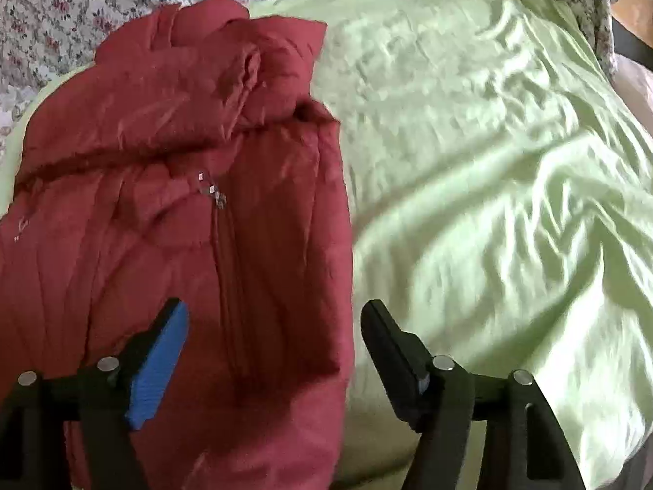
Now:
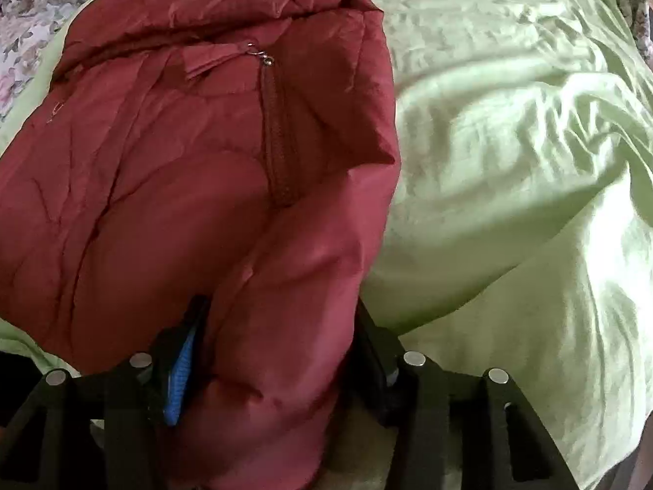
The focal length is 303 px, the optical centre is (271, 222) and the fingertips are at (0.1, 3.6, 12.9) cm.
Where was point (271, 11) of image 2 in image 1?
[220, 137]
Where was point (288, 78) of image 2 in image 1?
[242, 226]
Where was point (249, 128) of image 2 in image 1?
[207, 302]
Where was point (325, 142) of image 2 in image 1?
[282, 329]
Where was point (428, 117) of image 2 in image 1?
[388, 262]
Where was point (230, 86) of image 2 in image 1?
[185, 238]
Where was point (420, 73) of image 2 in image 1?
[381, 200]
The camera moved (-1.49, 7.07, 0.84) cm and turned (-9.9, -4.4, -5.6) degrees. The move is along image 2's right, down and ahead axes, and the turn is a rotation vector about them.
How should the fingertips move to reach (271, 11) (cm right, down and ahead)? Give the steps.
Same point in image 1: (220, 137)
Lens distortion: too large to triangulate
Estimated depth ≈ 22.5 cm
Right of the camera ≈ 0.0 cm
Down from the camera ≈ -19.1 cm
Offset = (right, down, depth) − fingertips = (0.0, -19.1, 22.5) − (0.1, 3.6, 12.9) = (-0.1, -22.7, 9.6) cm
Between the fingers? no
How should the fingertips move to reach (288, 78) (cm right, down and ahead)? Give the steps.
Same point in image 1: (242, 226)
Lens distortion: too large to triangulate
Estimated depth ≈ 18.4 cm
Right of the camera ≈ 1.1 cm
Down from the camera ≈ -9.5 cm
Offset = (right, down, depth) − fingertips = (1.1, -9.5, 18.4) − (0.1, 3.6, 12.9) = (1.0, -13.1, 5.5) cm
Between the fingers? no
